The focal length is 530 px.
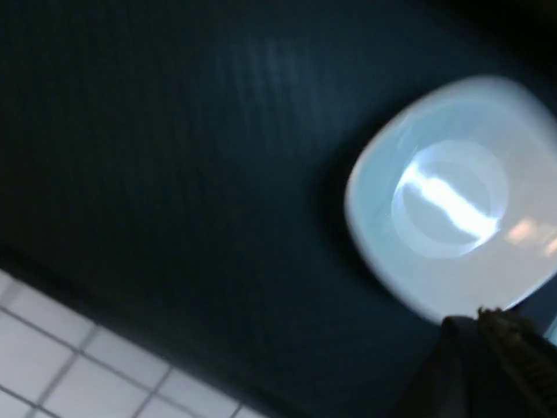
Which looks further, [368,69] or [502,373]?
[368,69]

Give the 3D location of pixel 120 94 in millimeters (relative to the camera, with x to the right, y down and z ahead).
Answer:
(-84, -61, 283)

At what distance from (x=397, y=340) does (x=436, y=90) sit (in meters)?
0.15

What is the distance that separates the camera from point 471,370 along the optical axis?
8.8 cm

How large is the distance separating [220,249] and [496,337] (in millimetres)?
209

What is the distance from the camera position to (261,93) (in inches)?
11.60

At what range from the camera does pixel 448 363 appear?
93 mm

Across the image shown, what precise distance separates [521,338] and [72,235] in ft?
0.79

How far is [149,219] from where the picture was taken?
28.7 centimetres

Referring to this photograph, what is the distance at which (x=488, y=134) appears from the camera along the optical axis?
318 mm

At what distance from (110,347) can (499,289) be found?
0.23 metres

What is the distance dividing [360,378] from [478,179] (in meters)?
0.14

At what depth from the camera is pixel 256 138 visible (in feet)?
0.97

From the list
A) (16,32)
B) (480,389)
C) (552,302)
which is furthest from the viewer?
(552,302)

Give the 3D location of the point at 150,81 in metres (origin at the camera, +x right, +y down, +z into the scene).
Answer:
(-0.069, -0.068, 0.286)

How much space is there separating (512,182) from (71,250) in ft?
0.85

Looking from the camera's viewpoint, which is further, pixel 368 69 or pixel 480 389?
pixel 368 69

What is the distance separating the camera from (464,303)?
31.7 centimetres

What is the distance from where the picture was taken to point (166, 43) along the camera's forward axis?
0.29 metres

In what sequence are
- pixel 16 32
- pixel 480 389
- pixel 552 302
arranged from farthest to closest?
pixel 552 302 → pixel 16 32 → pixel 480 389

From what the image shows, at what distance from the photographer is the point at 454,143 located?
1.032 feet

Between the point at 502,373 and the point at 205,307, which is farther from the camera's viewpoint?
the point at 205,307

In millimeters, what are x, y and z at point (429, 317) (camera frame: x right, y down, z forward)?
(93, 67, 321)
